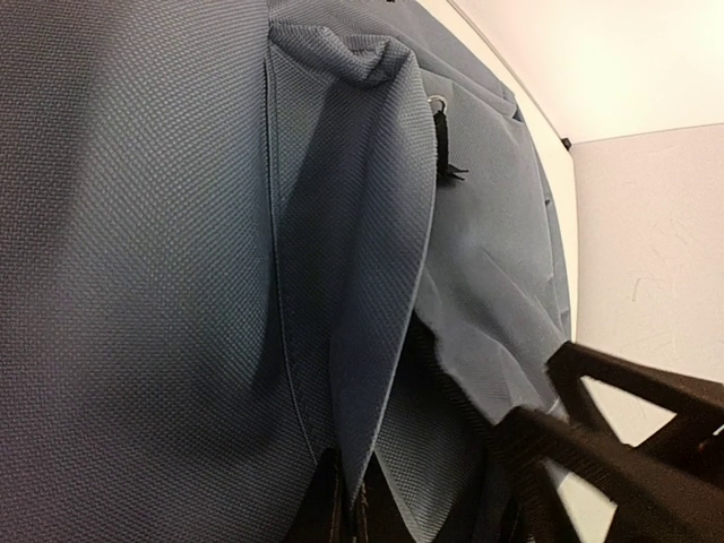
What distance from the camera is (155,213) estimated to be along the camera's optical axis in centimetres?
7.2

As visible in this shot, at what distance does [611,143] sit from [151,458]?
0.84m

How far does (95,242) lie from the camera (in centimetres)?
6.3

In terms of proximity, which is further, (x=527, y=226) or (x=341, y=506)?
(x=527, y=226)

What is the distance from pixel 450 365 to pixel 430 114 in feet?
0.26

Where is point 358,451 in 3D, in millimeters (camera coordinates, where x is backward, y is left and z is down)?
(-84, -1, 44)

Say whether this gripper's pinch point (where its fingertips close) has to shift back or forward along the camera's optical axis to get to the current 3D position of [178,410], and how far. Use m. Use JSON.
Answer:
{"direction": "back", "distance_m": 0.021}

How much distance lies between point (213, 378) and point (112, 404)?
0.079 feet

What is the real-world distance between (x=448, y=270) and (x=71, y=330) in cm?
12.3

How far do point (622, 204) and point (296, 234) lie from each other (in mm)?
733

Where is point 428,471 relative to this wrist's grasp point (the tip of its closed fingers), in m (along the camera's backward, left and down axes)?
(-0.020, -0.025, 0.017)

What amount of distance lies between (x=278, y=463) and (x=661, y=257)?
72.6cm

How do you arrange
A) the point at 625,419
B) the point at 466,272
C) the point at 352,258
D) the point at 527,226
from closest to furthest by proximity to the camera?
1. the point at 352,258
2. the point at 466,272
3. the point at 527,226
4. the point at 625,419

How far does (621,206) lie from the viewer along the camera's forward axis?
23.66 inches

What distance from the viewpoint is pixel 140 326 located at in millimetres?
69

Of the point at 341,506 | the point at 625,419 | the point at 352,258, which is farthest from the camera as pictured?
the point at 625,419

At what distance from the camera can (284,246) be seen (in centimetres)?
9.9

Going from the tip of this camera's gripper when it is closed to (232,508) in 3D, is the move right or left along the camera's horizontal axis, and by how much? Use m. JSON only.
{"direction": "left", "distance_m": 0.029}

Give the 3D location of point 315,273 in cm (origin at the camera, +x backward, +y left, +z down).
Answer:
(-10.0, 1.0, 0.2)

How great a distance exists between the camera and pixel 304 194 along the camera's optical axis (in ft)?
0.33

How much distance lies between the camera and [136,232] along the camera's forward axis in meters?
0.07

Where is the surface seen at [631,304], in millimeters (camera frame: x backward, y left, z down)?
(-562, -498, 72)

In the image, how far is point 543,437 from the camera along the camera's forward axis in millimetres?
92

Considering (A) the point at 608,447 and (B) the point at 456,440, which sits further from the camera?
(B) the point at 456,440

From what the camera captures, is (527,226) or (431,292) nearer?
(431,292)

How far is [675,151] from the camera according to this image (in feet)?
1.73

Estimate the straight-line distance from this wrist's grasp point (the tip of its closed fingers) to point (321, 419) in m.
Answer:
0.01
